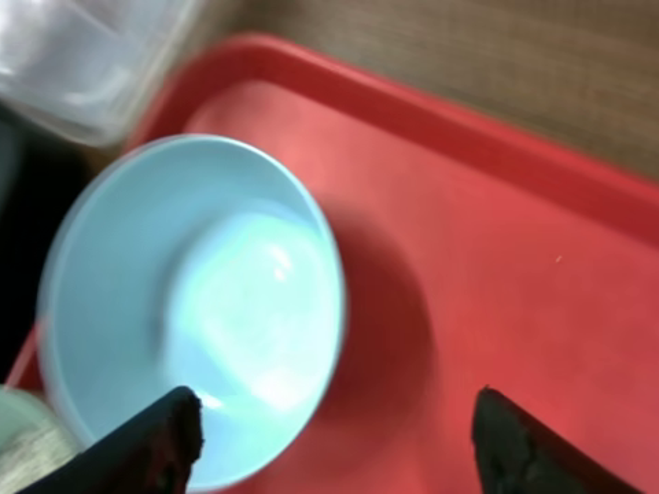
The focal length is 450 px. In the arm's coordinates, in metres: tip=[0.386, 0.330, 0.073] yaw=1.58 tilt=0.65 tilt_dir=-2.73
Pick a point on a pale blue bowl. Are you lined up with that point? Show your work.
Pale blue bowl: at (194, 286)
Where the gripper would land if it went straight down: (394, 369)
Offset right in the image: about -0.090 m
Offset up in the image: about 0.033 m
Image right, in the arm's axes = (cos(yaw), sin(yaw)) = (cos(1.58), sin(1.58)) = (-0.009, 1.000)
Image up, in the arm's axes = (-sin(yaw), cos(yaw)) = (-1.000, -0.009)
Move = offset right * image right + offset up * image up = -0.090 * (-0.009, 1.000) + 0.033 * (-1.000, -0.009) = (-0.032, -0.090) m
Target = tip + move = (0.386, 0.330) + (-0.032, -0.090) = (0.354, 0.240) m
Length of the move = sqrt((-0.032)^2 + (-0.090)^2) = 0.096 m
Lined up (within 0.02 m)? 0.096 >= 0.02, so no
